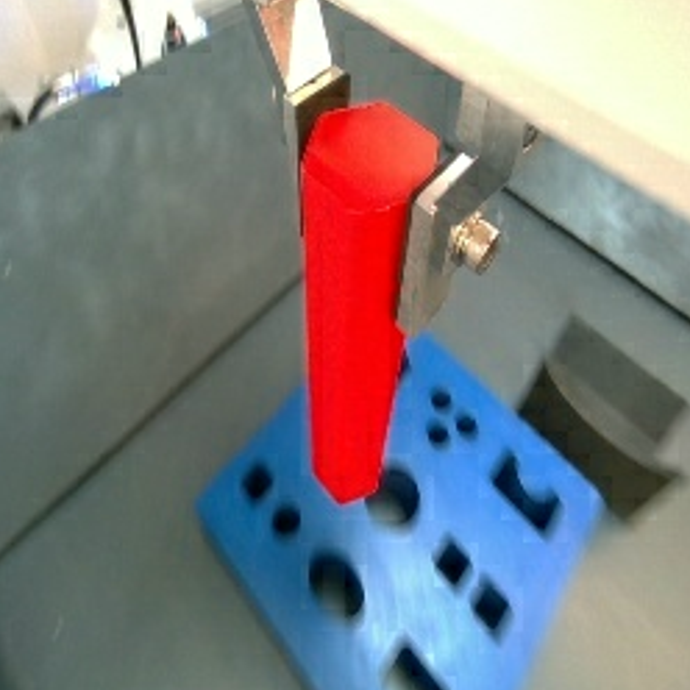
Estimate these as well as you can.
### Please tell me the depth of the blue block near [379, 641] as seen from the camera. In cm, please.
28.8cm

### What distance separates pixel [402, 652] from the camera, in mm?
312mm

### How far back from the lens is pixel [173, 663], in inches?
12.5in

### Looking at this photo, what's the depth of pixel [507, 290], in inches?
20.2in

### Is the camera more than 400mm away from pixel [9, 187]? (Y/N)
N

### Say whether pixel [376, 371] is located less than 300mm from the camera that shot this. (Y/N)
Y

